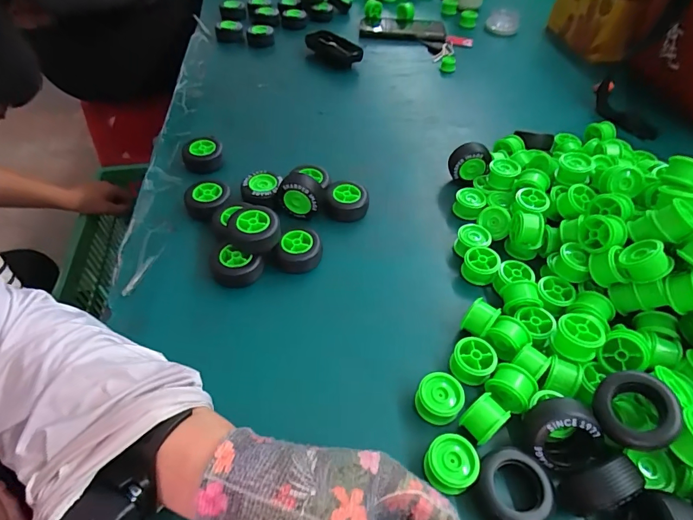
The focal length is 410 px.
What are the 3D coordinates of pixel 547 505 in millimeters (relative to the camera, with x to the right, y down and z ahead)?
(127, 155, 260)

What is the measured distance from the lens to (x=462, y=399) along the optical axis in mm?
304

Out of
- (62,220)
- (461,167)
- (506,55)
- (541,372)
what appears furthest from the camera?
(62,220)

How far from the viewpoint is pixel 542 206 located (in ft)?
1.380

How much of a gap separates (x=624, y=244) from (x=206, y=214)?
1.315 feet

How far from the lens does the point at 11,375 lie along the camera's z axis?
0.860 ft

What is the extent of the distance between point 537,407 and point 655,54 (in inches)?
25.05

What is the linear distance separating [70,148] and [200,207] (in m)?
1.551

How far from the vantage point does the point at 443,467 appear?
0.907 ft

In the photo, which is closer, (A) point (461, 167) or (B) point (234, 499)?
(B) point (234, 499)

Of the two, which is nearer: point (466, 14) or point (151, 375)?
point (151, 375)

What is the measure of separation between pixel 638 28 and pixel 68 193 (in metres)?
1.079

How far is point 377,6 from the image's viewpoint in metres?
0.855

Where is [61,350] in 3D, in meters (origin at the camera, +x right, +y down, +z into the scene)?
(-0.185, 0.059, 0.270)

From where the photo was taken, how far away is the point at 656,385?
0.880ft

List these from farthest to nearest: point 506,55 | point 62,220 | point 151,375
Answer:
point 62,220 → point 506,55 → point 151,375

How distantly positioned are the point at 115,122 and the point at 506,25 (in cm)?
104.1

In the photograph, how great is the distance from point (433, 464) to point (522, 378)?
0.307ft

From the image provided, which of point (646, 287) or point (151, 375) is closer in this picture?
point (151, 375)

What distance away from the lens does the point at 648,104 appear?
0.669 m

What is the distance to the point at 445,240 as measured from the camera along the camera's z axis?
1.505 ft

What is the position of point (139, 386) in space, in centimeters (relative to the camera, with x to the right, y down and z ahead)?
(-12.6, 7.7, 25.3)

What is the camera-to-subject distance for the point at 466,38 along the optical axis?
814 millimetres
